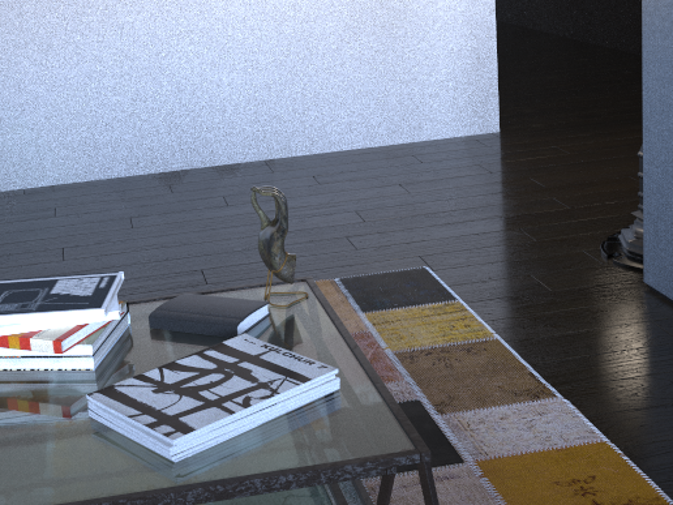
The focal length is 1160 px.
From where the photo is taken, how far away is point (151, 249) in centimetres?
391

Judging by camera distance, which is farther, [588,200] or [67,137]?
[67,137]

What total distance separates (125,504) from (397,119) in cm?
388

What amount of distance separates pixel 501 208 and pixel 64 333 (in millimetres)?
2500

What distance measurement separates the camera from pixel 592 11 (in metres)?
7.68

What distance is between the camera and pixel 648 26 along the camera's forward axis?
3.02 m

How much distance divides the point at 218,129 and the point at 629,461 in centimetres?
306

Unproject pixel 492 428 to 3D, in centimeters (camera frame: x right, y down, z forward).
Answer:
(32, 37, 248)

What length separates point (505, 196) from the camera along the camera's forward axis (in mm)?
4261

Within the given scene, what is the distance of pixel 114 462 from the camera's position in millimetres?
1561

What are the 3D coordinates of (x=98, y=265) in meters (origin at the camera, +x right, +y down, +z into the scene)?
(-0.79, 0.04, 3.78)

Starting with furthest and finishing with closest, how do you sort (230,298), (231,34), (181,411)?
1. (231,34)
2. (230,298)
3. (181,411)

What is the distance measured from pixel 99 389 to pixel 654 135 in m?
1.87

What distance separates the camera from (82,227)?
4240mm

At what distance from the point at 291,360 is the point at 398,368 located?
1057 mm

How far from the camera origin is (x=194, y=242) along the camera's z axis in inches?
156

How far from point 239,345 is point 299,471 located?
15.1 inches

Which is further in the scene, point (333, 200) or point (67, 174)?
point (67, 174)

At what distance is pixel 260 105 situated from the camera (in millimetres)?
5042

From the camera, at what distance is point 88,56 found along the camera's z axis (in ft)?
15.8

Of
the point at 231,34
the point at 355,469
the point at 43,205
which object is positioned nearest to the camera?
the point at 355,469

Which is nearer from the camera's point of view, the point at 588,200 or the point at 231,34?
the point at 588,200

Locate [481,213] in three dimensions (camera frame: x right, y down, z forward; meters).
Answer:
(0.50, -0.14, 4.07)
